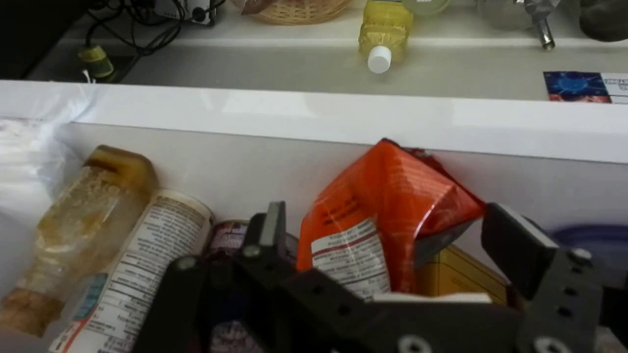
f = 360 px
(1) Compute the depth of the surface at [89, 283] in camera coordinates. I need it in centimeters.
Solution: 23.3 cm.
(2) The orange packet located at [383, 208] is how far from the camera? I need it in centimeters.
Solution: 17.4 cm.
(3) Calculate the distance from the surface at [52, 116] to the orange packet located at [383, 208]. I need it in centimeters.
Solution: 22.6 cm.
